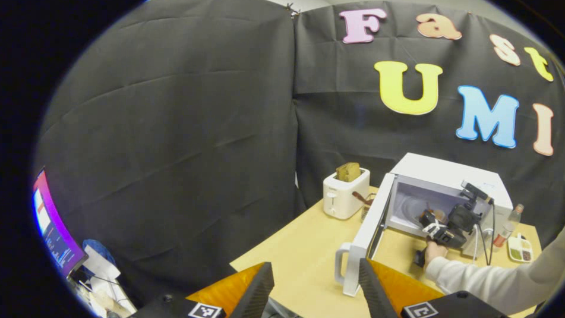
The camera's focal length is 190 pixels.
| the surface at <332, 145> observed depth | 40.1 inches |
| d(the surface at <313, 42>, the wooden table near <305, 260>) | 48.1 inches |
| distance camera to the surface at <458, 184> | 14.8 inches |
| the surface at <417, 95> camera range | 26.8 inches |
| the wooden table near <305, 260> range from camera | 20.2 inches |
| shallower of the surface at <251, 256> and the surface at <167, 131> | the surface at <251, 256> |
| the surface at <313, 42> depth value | 36.2 inches |
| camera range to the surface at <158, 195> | 25.4 inches |
